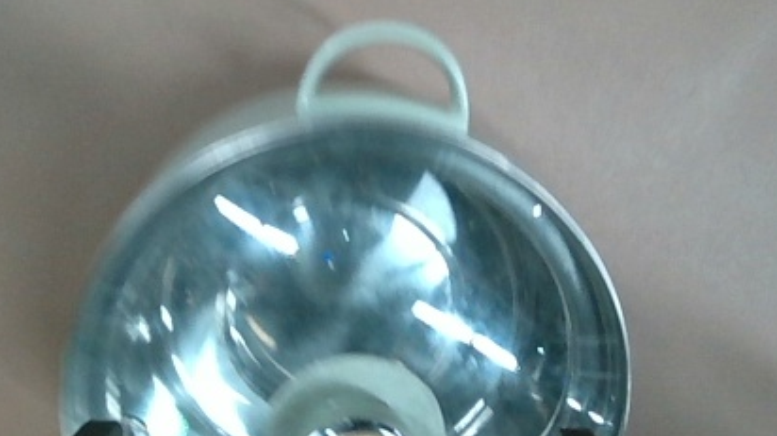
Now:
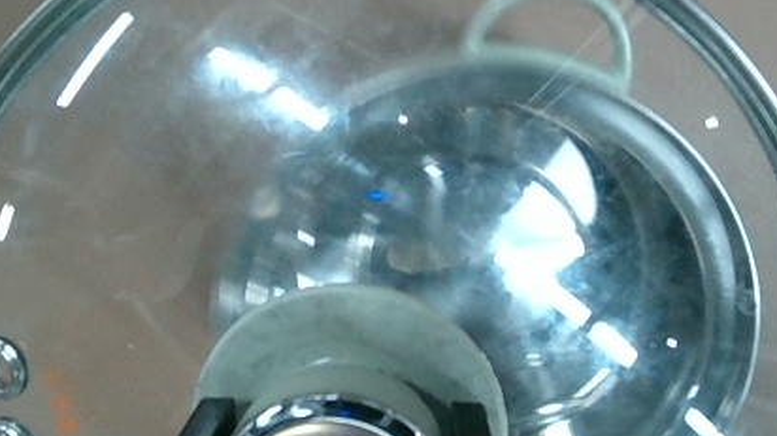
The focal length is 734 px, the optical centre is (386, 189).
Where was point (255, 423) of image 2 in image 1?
moved
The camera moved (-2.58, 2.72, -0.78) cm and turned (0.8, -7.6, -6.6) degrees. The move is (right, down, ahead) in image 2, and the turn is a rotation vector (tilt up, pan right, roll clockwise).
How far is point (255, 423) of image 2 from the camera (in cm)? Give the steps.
In image 1: it moved, so can't triangulate
Depth ≈ 14.1 cm
